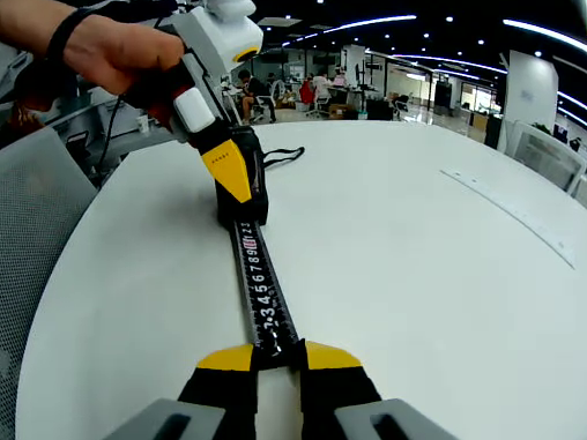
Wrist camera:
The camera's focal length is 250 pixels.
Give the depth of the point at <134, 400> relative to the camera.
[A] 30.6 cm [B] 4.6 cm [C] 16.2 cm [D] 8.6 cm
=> D
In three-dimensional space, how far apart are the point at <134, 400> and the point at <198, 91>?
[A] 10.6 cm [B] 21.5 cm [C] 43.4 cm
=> B
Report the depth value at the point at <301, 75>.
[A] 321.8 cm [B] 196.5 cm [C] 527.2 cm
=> C
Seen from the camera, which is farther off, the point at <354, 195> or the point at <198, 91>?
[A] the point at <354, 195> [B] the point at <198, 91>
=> A
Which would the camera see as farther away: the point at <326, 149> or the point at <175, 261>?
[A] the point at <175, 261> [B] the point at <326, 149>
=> B
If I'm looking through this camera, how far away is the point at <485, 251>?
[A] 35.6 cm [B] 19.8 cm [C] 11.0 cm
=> B
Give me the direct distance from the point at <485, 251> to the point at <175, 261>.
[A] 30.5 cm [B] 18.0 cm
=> A
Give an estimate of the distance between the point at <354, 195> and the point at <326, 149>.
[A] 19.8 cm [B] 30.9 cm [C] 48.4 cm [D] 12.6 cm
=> A
